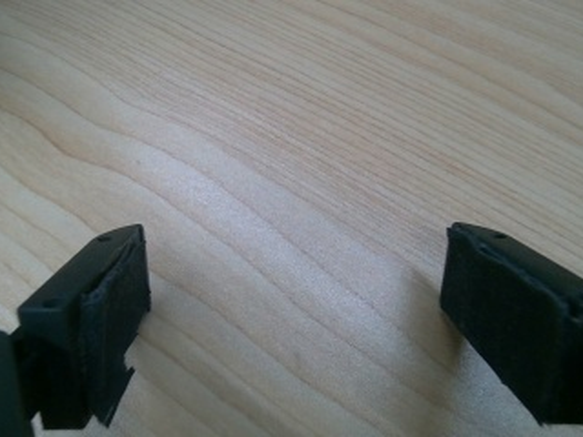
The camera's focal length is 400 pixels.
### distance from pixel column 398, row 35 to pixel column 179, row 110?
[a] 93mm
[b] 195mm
[a]

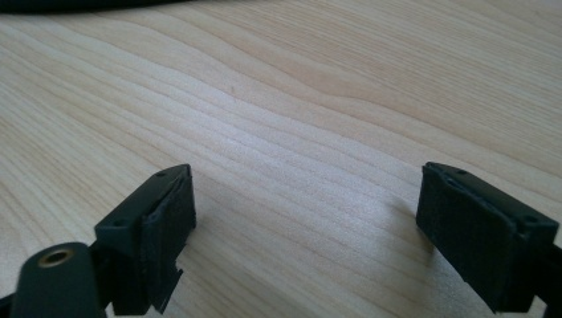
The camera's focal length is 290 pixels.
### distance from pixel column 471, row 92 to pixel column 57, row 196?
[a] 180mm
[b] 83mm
[a]

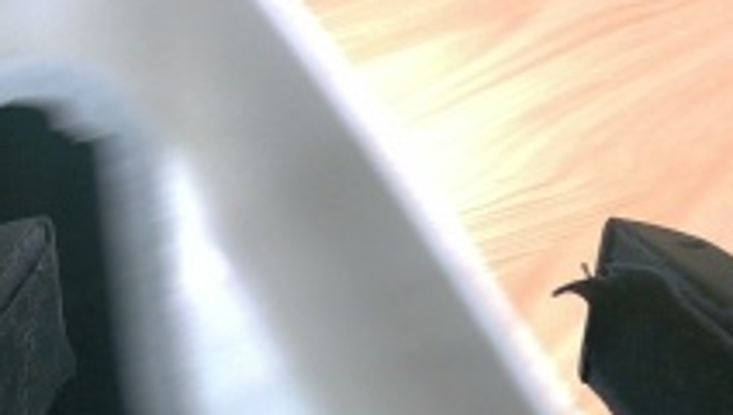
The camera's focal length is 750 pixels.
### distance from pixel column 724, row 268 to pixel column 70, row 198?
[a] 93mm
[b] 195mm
[b]

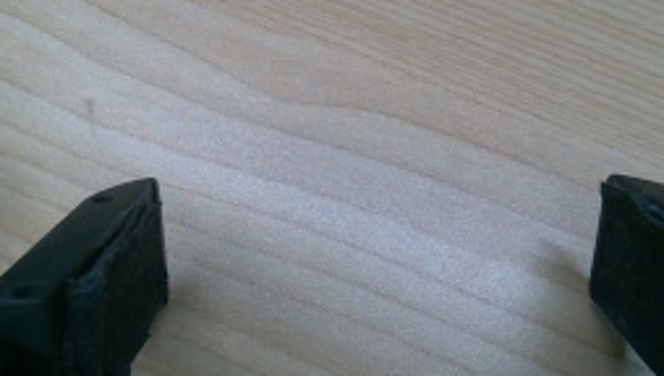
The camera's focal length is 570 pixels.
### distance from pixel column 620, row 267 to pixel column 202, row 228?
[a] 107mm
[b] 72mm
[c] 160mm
[b]

